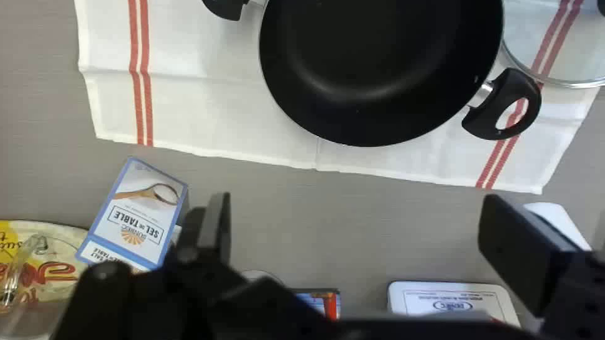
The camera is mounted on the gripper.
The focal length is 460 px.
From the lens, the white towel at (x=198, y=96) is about 62.7 centimeters away.
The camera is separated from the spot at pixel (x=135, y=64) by 60.2 centimeters.
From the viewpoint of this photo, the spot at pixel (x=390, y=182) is 70.9 centimeters away.
